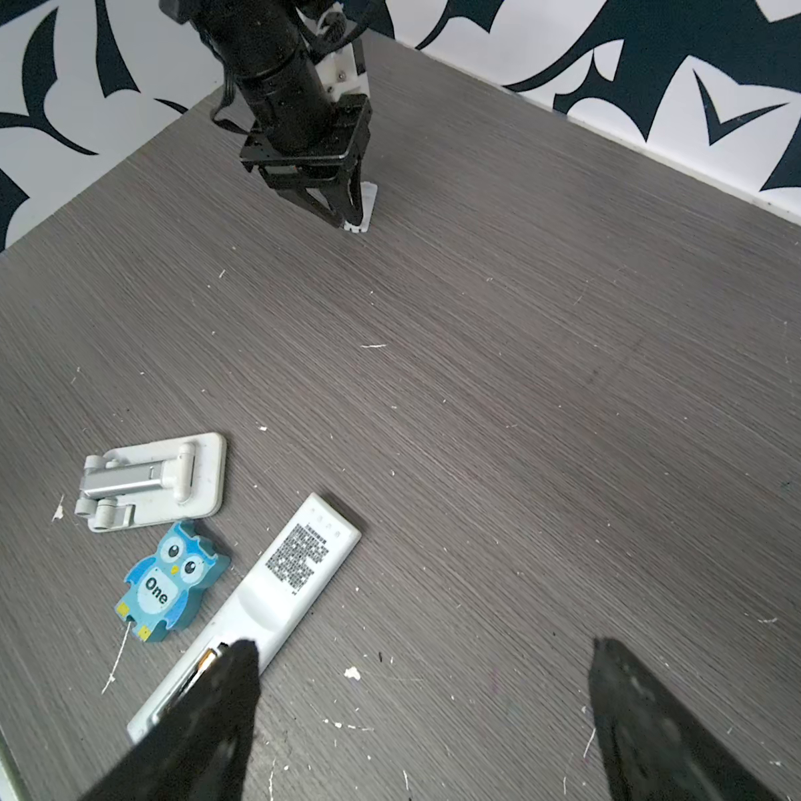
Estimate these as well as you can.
Query: If the gripper heads right from where it is now, is it moving toward the grey-white folding stand seen at (155, 478)?
Result: No
Query: Does the gripper lie to the right of the remote control seen at (294, 576) in the frame?
Result: Yes
